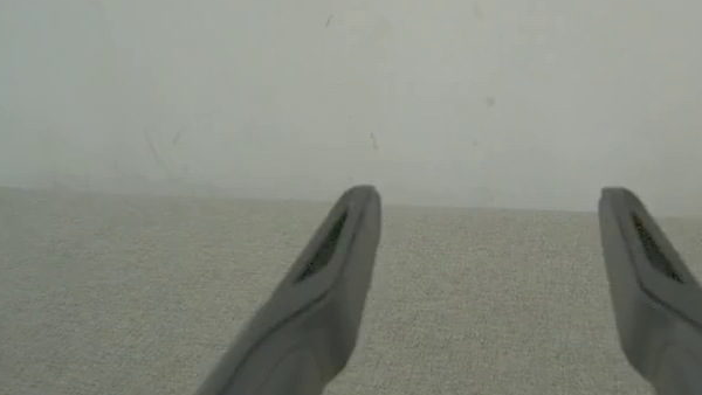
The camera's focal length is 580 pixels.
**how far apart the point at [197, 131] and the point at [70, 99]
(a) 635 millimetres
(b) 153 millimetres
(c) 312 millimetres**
(b)

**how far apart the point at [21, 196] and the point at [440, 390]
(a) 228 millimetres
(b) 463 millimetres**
(b)

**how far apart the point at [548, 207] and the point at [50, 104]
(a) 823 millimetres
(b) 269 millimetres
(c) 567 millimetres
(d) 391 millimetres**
(c)

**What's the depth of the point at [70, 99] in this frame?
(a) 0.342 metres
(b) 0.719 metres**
(b)

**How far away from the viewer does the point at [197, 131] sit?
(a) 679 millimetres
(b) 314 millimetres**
(a)

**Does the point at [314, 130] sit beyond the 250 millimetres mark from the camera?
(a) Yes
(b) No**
(a)

